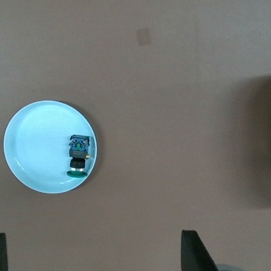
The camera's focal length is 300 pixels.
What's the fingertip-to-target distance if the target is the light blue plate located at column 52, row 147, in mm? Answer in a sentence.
I'd put it at 439 millimetres.
